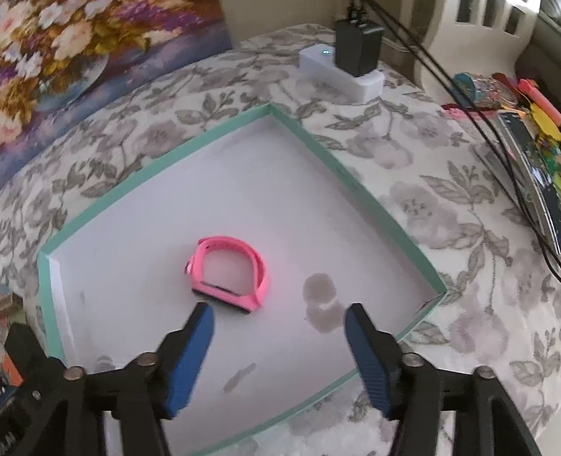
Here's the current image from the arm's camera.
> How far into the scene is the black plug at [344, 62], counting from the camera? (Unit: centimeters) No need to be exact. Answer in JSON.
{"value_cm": 26}
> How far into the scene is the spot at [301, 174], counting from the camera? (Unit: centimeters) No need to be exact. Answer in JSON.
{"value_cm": 24}
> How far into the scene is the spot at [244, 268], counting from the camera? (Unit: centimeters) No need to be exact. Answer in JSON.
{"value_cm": 20}
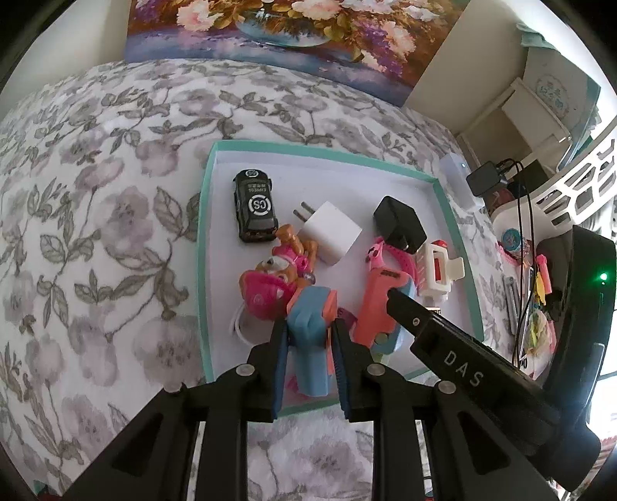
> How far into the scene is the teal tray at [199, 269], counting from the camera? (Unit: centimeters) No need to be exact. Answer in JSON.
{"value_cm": 16}
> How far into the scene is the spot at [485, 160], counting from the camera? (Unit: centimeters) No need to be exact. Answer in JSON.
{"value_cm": 46}
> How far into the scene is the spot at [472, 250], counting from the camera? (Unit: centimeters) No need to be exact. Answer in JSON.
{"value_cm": 31}
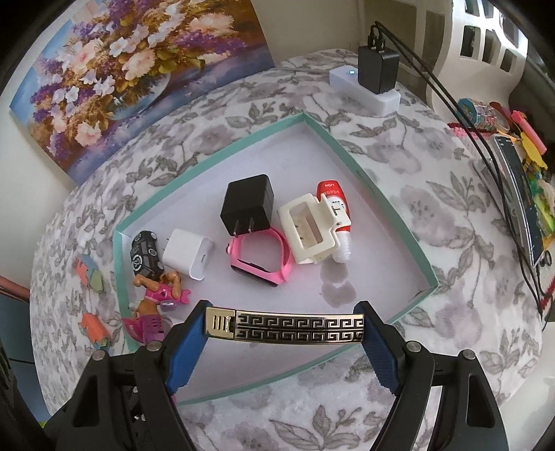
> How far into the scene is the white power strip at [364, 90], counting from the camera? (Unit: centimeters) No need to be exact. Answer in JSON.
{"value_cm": 22}
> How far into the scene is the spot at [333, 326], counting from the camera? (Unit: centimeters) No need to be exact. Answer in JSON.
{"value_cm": 9}
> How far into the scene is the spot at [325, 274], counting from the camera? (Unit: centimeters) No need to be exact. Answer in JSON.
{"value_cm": 18}
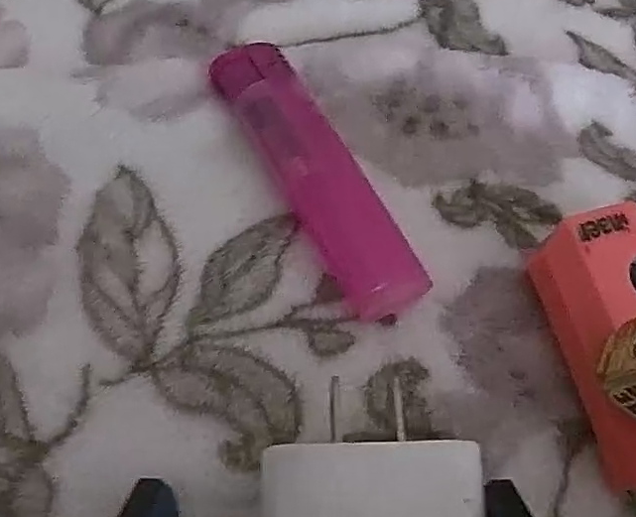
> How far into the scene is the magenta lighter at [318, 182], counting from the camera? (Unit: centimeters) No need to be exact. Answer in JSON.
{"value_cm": 14}
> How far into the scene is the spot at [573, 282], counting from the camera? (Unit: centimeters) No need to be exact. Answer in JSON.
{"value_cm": 13}
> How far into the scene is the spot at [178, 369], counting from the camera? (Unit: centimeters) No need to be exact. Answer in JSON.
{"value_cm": 13}
